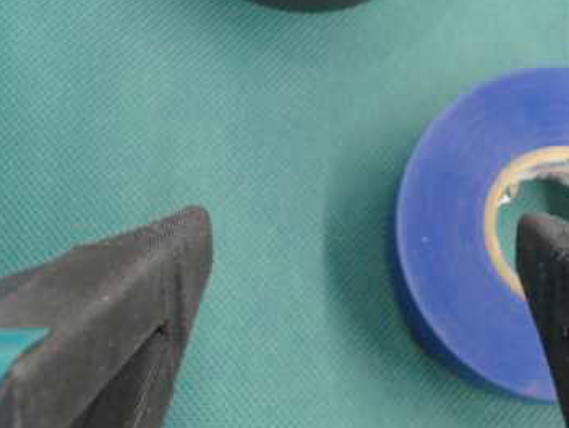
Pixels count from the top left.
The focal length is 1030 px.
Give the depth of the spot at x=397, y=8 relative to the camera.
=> 0.248 m.
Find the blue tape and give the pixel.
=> x=462, y=229
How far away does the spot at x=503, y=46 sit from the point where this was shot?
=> 0.248 m.
